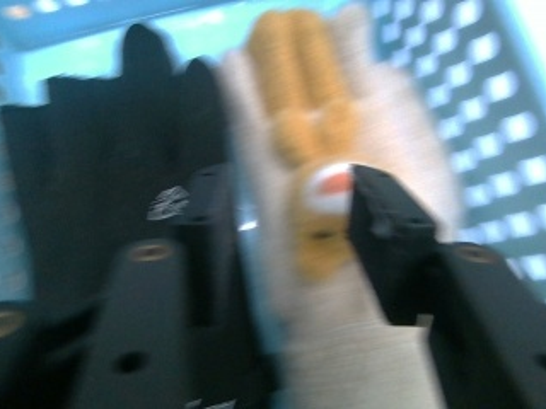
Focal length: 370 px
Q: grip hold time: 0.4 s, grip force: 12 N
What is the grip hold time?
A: 0.4 s
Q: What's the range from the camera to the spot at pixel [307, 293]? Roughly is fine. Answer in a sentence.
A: The spot at pixel [307, 293] appears at a camera distance of 14 cm.
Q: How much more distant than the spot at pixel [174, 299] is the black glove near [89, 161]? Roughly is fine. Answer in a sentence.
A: Seen from the camera, the black glove near [89, 161] lies further off than the spot at pixel [174, 299] by about 9 cm.
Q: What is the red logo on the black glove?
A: The logo is white, not red.
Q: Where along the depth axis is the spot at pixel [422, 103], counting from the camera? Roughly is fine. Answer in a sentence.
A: Relative to the camera, the spot at pixel [422, 103] sits at a depth of 16 cm.
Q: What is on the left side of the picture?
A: It is a black glove.
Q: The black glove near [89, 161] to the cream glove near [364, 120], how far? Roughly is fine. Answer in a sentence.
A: The distance of the black glove near [89, 161] from the cream glove near [364, 120] is about 11 cm.
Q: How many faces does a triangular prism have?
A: A triangular prism has five faces.
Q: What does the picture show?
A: A blurry view past dark gripper fingers of a black glove and a cream item with an orange long-eared figure on it, lying in a light blue basket with holes in its side.
